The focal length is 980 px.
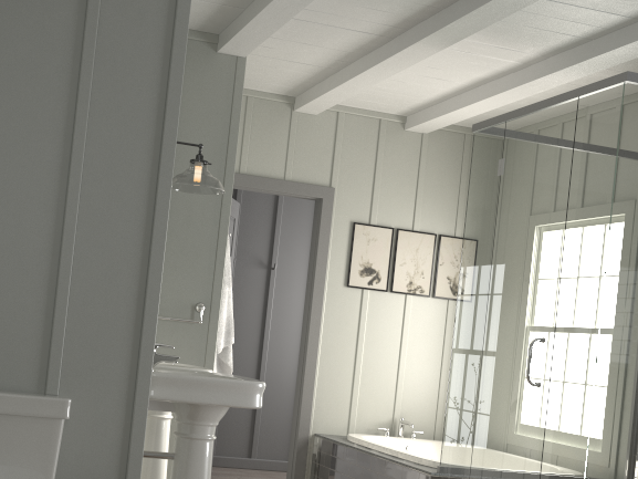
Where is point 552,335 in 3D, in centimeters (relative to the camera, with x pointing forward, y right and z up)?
(458, 105, -44)

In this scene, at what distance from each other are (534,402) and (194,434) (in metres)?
1.62

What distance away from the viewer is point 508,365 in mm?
4869

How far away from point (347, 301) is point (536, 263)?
239 cm

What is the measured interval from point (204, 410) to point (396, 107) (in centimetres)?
356

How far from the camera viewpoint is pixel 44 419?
3.38 meters

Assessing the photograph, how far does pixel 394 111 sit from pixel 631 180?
2.92 meters

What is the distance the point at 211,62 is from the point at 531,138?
6.07 ft

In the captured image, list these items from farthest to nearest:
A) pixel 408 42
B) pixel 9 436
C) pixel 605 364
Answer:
pixel 408 42 > pixel 605 364 > pixel 9 436

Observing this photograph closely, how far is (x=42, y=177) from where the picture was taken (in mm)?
3547

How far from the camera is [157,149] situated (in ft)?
12.2

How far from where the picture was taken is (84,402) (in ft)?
11.6

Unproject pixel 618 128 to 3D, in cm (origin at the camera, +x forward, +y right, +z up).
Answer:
(439, 125, 46)

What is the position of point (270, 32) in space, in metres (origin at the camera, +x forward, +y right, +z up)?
(5.26, -0.26, 1.08)

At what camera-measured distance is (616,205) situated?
4.35 m

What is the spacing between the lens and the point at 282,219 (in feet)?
27.1

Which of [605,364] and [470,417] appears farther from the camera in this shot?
[470,417]

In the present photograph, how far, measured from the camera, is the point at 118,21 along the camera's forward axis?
369 cm

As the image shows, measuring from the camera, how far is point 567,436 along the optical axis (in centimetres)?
437

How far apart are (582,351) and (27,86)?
2.57 m

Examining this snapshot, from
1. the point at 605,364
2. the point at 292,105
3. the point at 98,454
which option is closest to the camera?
the point at 98,454

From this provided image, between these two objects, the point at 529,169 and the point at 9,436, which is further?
the point at 529,169

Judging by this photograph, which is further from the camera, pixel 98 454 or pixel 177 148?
pixel 177 148
